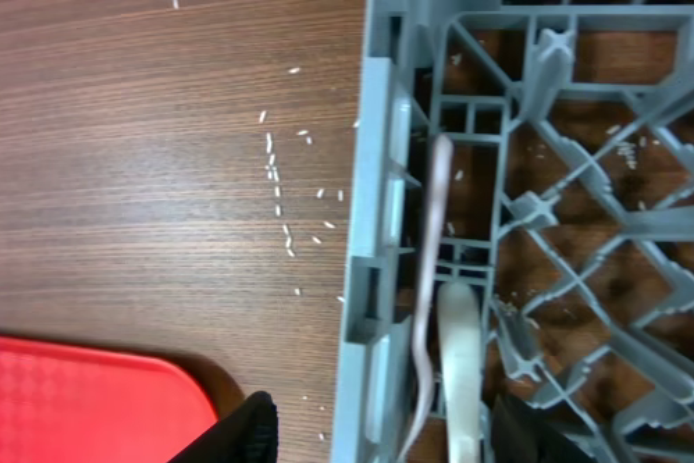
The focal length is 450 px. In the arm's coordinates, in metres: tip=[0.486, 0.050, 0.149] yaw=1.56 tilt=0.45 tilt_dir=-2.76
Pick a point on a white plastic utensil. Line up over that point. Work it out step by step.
White plastic utensil: pixel (458, 301)
Where the gripper would land: (434, 315)
Gap right in the picture ~ 0.012 m
Gap up in the picture ~ 0.008 m
Picture right, in the arm's axes = (cos(yaw), sin(yaw)) = (cos(1.56), sin(1.56)) = (0.011, 1.000)
Picture up, in the arm's axes = (-sin(yaw), cos(yaw)) = (-1.000, 0.011)
Move = gap right * picture right + gap up * picture up = 0.012 * (0.011, 1.000) + 0.008 * (-1.000, 0.011) = (-0.008, 0.012) m
Target = tip + move = (0.486, 0.050) + (-0.008, 0.012) = (0.478, 0.062) m
Distance to move = sqrt((-0.008)**2 + 0.012**2) = 0.014 m
Lined up before moving (within 0.02 m)? 0.014 < 0.02, so yes
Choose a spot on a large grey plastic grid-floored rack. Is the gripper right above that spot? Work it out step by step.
Large grey plastic grid-floored rack: pixel (655, 224)
Where the gripper would land: (434, 315)
Gap right in the picture ~ 0.104 m
Gap up in the picture ~ 0.046 m
Picture right, in the arm's axes = (cos(yaw), sin(yaw)) = (cos(1.56), sin(1.56)) = (0.011, 1.000)
Picture up, in the arm's axes = (-sin(yaw), cos(yaw)) = (-1.000, 0.011)
Move = gap right * picture right + gap up * picture up = 0.104 * (0.011, 1.000) + 0.046 * (-1.000, 0.011) = (-0.045, 0.105) m
Target = tip + move = (0.486, 0.050) + (-0.045, 0.105) = (0.441, 0.155) m
Distance to move = sqrt((-0.045)**2 + 0.105**2) = 0.114 m
Lined up (within 0.02 m)? 0.114 >= 0.02, so no
